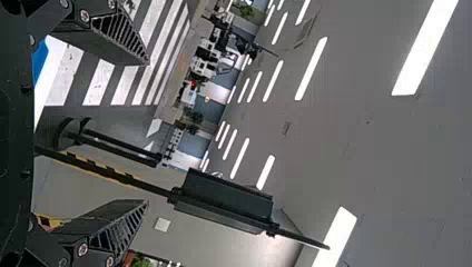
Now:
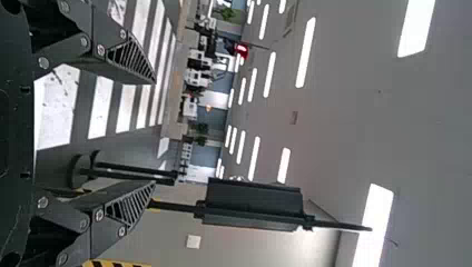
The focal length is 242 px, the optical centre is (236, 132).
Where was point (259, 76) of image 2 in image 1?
[263, 80]
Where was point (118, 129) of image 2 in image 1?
[114, 101]
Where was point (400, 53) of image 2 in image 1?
[394, 92]
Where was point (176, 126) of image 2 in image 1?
[171, 110]
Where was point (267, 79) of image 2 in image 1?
[270, 85]
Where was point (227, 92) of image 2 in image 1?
[229, 88]
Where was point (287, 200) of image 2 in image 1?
[258, 205]
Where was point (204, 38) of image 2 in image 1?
[218, 30]
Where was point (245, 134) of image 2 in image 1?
[237, 132]
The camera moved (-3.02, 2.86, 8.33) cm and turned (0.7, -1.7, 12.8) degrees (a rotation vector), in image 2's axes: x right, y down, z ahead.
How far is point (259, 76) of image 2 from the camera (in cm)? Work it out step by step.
Match in image 1: (263, 80)
Lens distortion: small
Corrected for the turn = (263, 80) rotated by (-0.7, 1.7, -12.8) degrees = (258, 77)
Disparity in x = 258 - 259 = -1 px, too small to triangulate
Depth ≈ 787.9 cm
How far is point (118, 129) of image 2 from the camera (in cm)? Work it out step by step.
Match in image 1: (114, 101)
Lens distortion: small
Corrected for the turn = (114, 101) rotated by (-0.7, 1.7, -12.8) degrees = (119, 131)
Disparity in y = 131 - 129 = 2 px, too small to triangulate
Depth ≈ 308.6 cm
